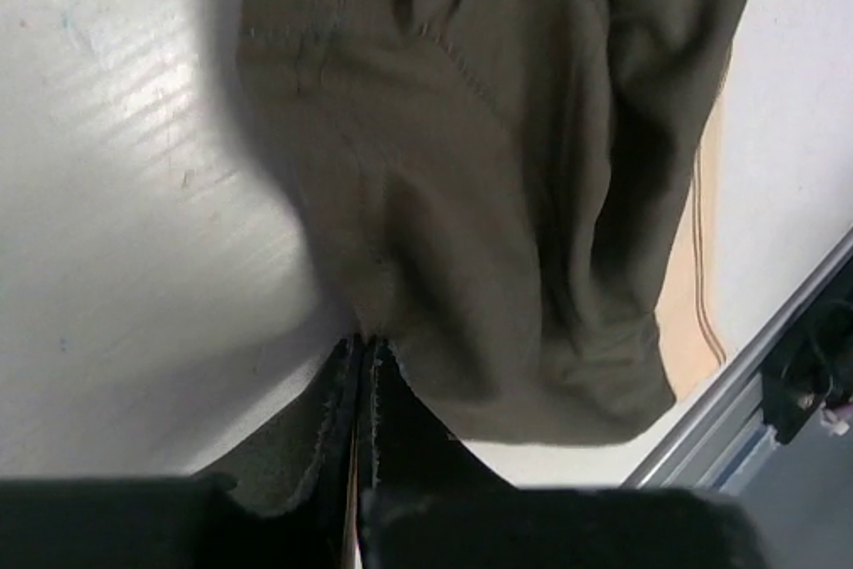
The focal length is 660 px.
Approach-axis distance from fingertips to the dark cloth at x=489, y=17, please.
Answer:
Roughly 0.058 m.
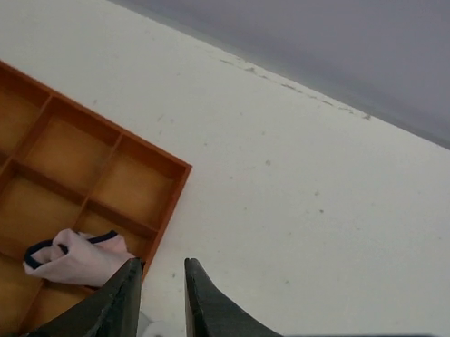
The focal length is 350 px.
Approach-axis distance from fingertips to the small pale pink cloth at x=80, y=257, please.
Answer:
Roughly 0.094 m.
